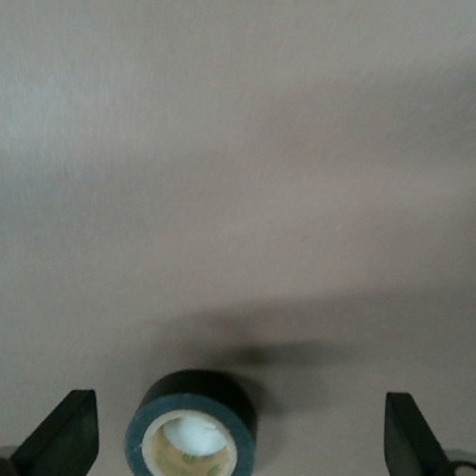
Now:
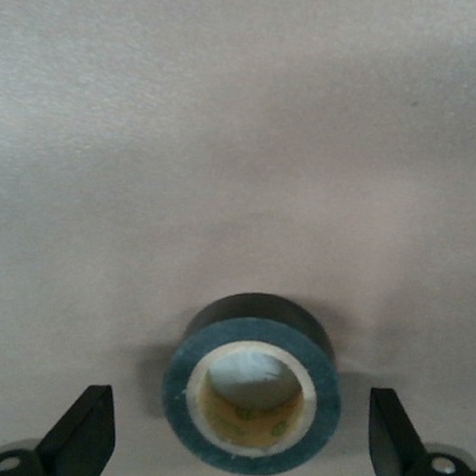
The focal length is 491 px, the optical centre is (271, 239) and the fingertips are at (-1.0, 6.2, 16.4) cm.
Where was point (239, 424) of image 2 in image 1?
[185, 467]
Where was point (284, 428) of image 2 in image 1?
[216, 471]
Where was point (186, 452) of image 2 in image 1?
out of view
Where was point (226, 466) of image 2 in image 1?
out of view
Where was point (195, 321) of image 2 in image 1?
[150, 391]
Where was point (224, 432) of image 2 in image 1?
[172, 474]
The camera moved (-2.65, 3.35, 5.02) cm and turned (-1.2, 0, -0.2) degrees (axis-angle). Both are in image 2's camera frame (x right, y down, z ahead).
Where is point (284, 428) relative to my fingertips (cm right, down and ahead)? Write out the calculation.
Match in image 1: (216, 471)
Lens distortion: small
With the camera's turn undone = (216, 471) rotated by (1.2, 0, 0.2) degrees = (216, 458)
Disparity in x = 216 - 284 = -68 px
Pixels from centre = 216 - 271 = -55 px
Depth = (focal length * move right - pixels from centre * move ahead) / disparity = (491 * (-2.65) - (-55) * 5.02) / (-68) = (-1301.15 - (-276.1)) / (-68) = -1025.05 / (-68) = 15.1 cm
Right of the camera = (x - centre x) * depth / focal length = (284 - 271) * 15.1 / 491 = 0.4 cm
Down from the camera = (y - centre y) * depth / focal length = (428 - 239) * 15.1 / 491 = 5.8 cm
From the fingertips = (right, down, depth) - fingertips = (0.4, 5.8, 15.1) - (-1.0, 6.2, 16.4) = (1.4, -0.4, -1.3) cm
If I closed now, would that point be between the fingertips? yes
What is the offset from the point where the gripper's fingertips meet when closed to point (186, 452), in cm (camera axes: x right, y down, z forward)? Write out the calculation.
Match in image 1: out of view, so can't triangulate
Depth by eye: about 16.2 cm
Right of the camera = (x - centre x) * depth / focal length = (186 - 271) * 16.2 / 491 = -2.8 cm
Down from the camera = (y - centre y) * depth / focal length = (452 - 239) * 16.2 / 491 = 7.0 cm
From the fingertips = (right, down, depth) - fingertips = (-2.8, 7.0, 16.2) - (-1.0, 6.2, 16.4) = (-1.8, 0.8, -0.2) cm
If I closed now, would that point be between the fingertips? yes
